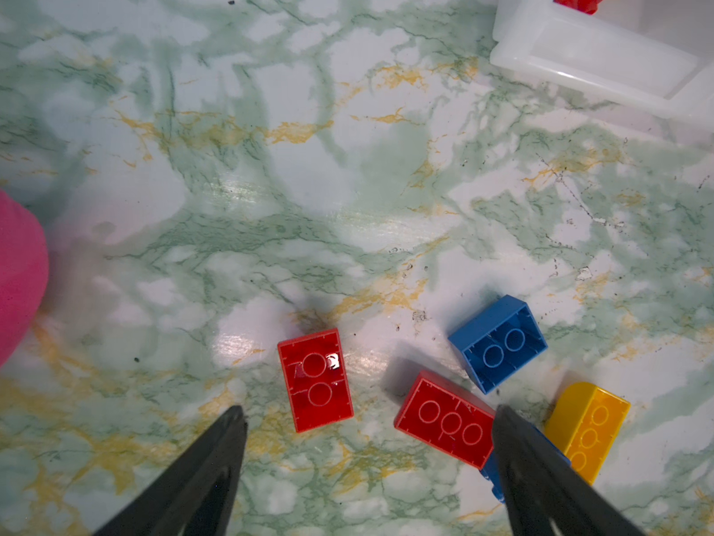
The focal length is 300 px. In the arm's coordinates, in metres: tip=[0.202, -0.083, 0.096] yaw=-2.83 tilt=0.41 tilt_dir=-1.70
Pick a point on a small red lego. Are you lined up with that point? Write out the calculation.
Small red lego: at (311, 356)
Going straight down, the gripper lands at: (339, 336)
Gap right in the image ~ -0.014 m
Gap up in the image ~ -0.009 m
Image right, in the arm's axes = (cos(yaw), sin(yaw)) = (cos(-2.83), sin(-2.83)) = (-0.952, -0.307)
Image up, in the arm's axes = (-sin(yaw), cos(yaw)) = (0.307, -0.952)
Move = gap right * image right + gap up * image up = -0.014 * (-0.952, -0.307) + (-0.009) * (0.307, -0.952) = (0.011, 0.013) m
Goal = tip + move = (0.202, -0.083) + (0.011, 0.013) = (0.213, -0.070) m
Distance to move = sqrt(0.011**2 + 0.013**2) = 0.017 m
Lined up (within 0.02 m)? 0.017 < 0.02, so yes
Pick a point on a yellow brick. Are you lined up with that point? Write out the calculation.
Yellow brick: at (582, 427)
Going straight down, the gripper lands at: (339, 336)
Gap right in the image ~ 0.158 m
Gap up in the image ~ -0.068 m
Image right, in the arm's axes = (cos(yaw), sin(yaw)) = (cos(-2.83), sin(-2.83)) = (-0.952, -0.307)
Image up, in the arm's axes = (-sin(yaw), cos(yaw)) = (0.307, -0.952)
Move = gap right * image right + gap up * image up = 0.158 * (-0.952, -0.307) + (-0.068) * (0.307, -0.952) = (-0.171, 0.016) m
Goal = tip + move = (0.202, -0.083) + (-0.171, 0.016) = (0.031, -0.067) m
Distance to move = sqrt((-0.171)**2 + 0.016**2) = 0.172 m
Lined up (within 0.02 m)? 0.172 >= 0.02, so no
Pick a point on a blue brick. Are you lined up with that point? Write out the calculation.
Blue brick: at (499, 341)
Going straight down, the gripper lands at: (339, 336)
Gap right in the image ~ 0.098 m
Gap up in the image ~ -0.010 m
Image right, in the arm's axes = (cos(yaw), sin(yaw)) = (cos(-2.83), sin(-2.83)) = (-0.952, -0.307)
Image up, in the arm's axes = (-sin(yaw), cos(yaw)) = (0.307, -0.952)
Move = gap right * image right + gap up * image up = 0.098 * (-0.952, -0.307) + (-0.010) * (0.307, -0.952) = (-0.096, -0.021) m
Goal = tip + move = (0.202, -0.083) + (-0.096, -0.021) = (0.106, -0.104) m
Distance to move = sqrt((-0.096)**2 + (-0.021)**2) = 0.098 m
Lined up (within 0.02 m)? 0.098 >= 0.02, so no
